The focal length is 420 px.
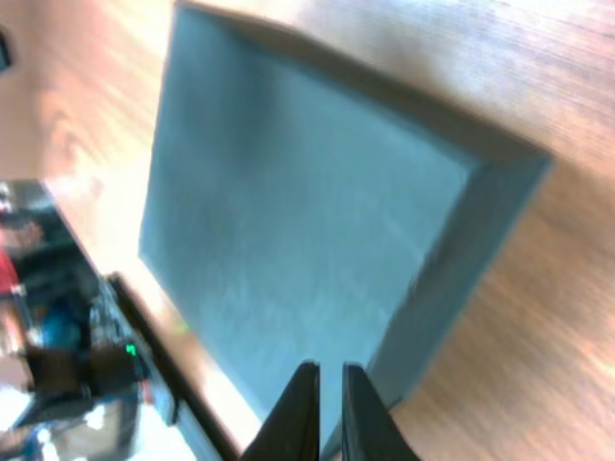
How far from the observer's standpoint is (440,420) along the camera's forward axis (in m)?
0.253

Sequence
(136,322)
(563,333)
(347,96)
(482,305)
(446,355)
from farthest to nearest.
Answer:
(136,322) → (446,355) → (482,305) → (563,333) → (347,96)

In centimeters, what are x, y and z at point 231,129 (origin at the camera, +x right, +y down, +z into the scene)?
(-3.9, -5.1, 21.5)

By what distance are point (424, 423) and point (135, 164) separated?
1.412 feet

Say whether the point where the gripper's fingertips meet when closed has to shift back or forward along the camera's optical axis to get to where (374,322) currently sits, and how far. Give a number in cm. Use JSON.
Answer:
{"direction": "forward", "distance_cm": 7.3}

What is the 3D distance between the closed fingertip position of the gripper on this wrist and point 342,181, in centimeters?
9.0

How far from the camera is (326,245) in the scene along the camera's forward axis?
17.9 cm

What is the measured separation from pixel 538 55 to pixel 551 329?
0.128 meters

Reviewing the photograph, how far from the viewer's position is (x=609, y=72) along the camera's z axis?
0.525 feet

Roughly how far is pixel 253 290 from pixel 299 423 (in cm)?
16.0

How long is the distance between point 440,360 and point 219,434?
0.337 m

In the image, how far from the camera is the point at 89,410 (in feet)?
1.610

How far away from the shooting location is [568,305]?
0.187m

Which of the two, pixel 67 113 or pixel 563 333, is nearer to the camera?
pixel 563 333

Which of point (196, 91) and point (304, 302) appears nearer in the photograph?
point (304, 302)

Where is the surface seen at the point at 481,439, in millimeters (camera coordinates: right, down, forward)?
(100, 121, 234)

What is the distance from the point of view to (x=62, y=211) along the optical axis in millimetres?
801

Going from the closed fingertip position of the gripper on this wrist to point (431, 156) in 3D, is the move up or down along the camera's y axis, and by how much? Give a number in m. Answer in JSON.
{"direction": "up", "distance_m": 0.059}

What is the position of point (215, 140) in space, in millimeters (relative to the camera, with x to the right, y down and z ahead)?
(-49, -48, 226)

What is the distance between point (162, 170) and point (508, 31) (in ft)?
0.702

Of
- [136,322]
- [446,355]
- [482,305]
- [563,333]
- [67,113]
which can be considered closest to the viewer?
[563,333]

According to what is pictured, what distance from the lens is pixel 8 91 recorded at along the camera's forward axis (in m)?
0.779

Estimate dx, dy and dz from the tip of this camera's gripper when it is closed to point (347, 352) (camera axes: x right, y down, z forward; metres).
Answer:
(0.012, 0.019, 0.087)

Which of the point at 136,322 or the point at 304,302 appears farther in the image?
the point at 136,322

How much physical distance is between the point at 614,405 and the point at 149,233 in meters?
0.290

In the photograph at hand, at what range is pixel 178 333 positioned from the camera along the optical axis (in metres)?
0.515

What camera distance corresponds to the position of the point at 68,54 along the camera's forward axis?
616mm
